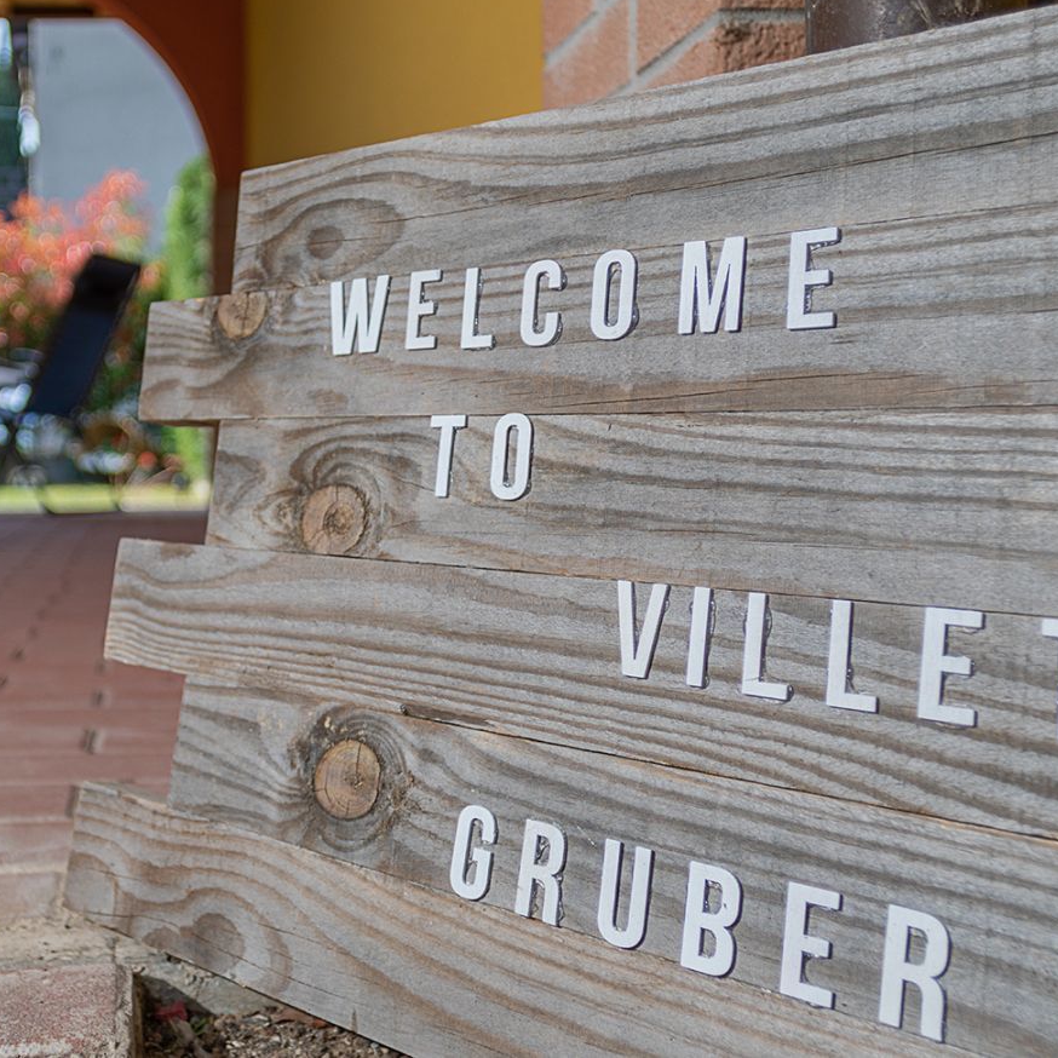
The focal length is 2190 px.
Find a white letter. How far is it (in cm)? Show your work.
Position in the image: (915, 972)
Opposite edges: (910, 910), (919, 1033)
Size in pixels = √((919 - 910)² + (1033 - 910)²) = 123 px
True size ≈ 4.8 cm
Distance from the camera = focal length × true size / size in pixels = 2190 × 4.8 / 123 = 85.5 cm
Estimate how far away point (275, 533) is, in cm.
89.4
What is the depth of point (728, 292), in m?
0.865
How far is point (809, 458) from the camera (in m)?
0.859
